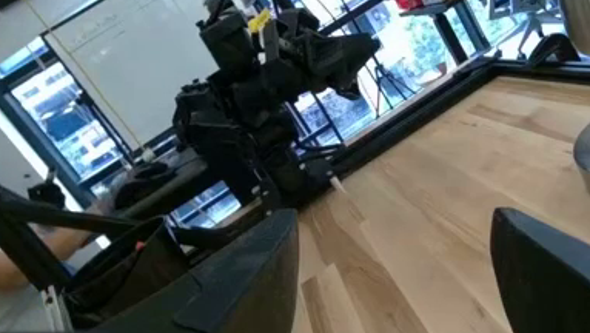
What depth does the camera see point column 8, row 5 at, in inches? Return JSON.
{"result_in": 143.0}
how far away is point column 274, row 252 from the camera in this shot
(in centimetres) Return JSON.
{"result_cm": 8.4}
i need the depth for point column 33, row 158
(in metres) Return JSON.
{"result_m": 3.705}
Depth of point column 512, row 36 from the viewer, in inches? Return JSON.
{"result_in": 136.1}
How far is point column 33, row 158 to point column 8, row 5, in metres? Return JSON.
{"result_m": 1.061}
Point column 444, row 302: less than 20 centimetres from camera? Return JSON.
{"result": false}
